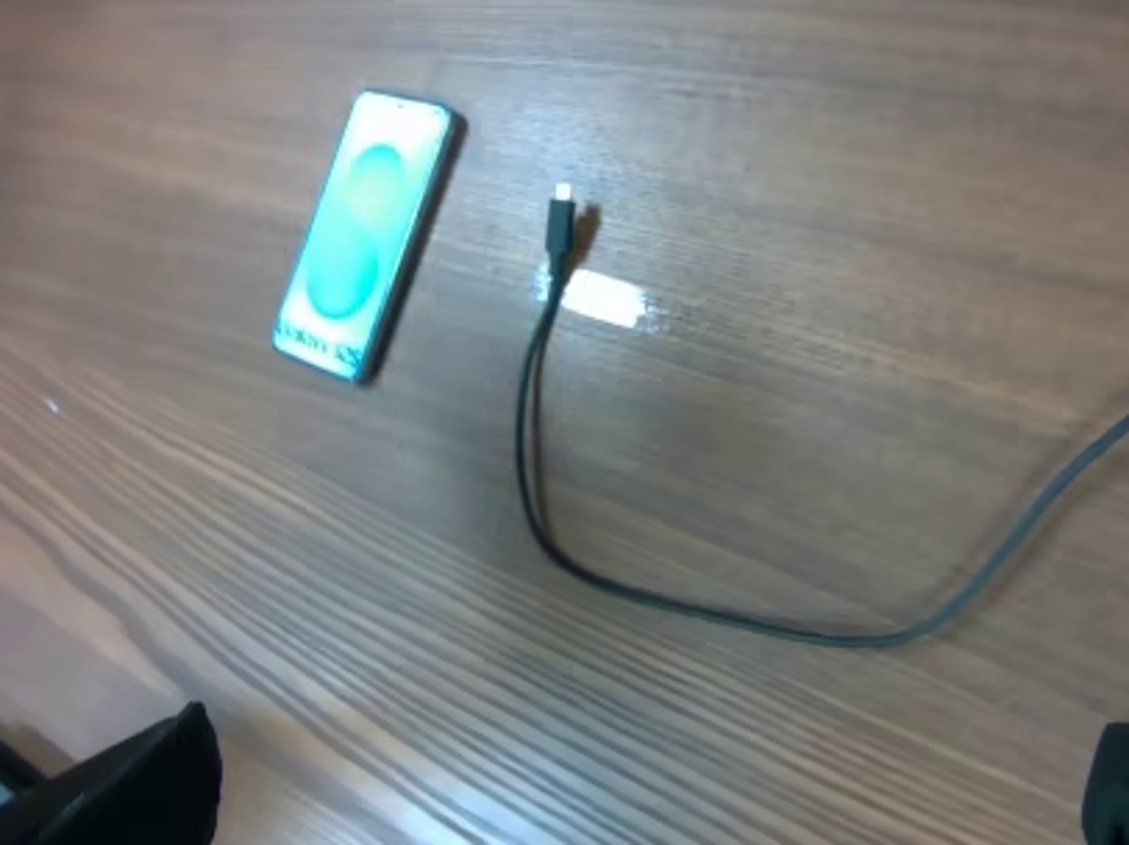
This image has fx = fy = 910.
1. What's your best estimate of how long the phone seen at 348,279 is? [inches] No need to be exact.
About 6 inches
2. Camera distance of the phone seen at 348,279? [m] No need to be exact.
About 0.45 metres
